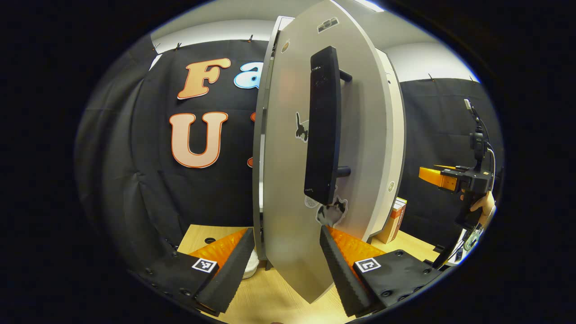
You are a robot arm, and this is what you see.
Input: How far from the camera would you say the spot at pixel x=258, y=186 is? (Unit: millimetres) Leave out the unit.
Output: 309
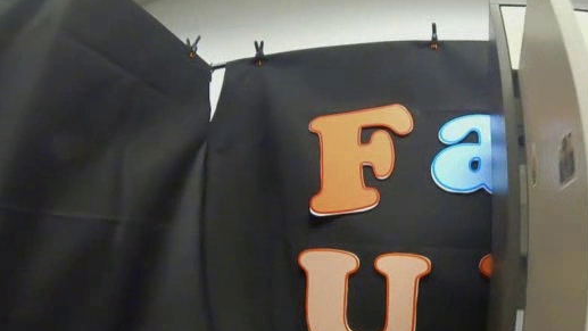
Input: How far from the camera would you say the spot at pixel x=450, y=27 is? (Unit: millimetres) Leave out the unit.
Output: 1084
